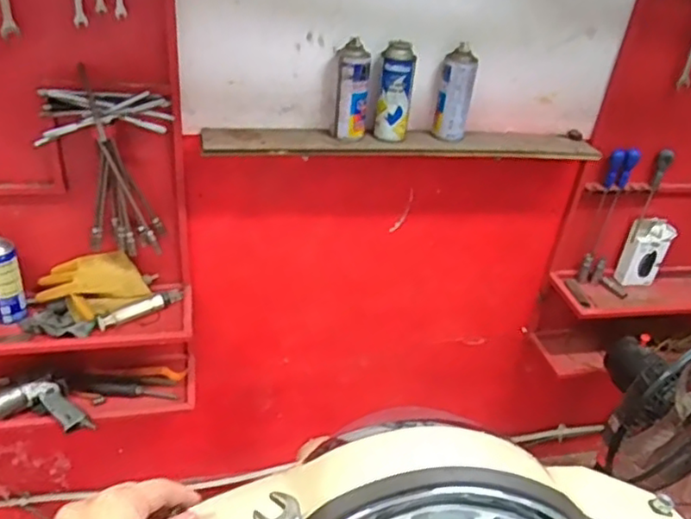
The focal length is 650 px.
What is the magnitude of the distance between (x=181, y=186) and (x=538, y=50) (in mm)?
739

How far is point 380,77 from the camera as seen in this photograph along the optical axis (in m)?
1.182

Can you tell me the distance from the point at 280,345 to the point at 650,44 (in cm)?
104.4

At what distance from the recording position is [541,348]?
5.421 feet

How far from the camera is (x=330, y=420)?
5.490 feet

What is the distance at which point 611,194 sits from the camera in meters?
1.471

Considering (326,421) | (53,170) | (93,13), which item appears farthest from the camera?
(326,421)

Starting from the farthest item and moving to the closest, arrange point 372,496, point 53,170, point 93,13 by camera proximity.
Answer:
point 53,170 → point 93,13 → point 372,496

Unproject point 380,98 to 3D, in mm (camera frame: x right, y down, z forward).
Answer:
(66, -299, 1202)

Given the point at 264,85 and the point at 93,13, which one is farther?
the point at 264,85

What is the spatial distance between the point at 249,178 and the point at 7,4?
1.605ft

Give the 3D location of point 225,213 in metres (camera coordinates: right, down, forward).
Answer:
(-0.244, -0.094, 1.343)

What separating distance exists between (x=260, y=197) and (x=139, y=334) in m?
0.358

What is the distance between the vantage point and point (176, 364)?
4.711ft

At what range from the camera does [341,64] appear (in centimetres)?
115.2

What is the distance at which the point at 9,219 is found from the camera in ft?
4.028

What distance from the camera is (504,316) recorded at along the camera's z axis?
164.8 centimetres

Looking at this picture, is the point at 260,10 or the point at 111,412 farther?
the point at 111,412

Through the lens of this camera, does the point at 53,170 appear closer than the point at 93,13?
No

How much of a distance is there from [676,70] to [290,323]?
3.313ft

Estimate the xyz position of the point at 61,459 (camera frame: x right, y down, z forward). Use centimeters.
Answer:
(-67.1, 47.4, 157.6)

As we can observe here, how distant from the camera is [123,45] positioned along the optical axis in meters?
1.086

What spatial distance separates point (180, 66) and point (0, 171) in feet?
1.166
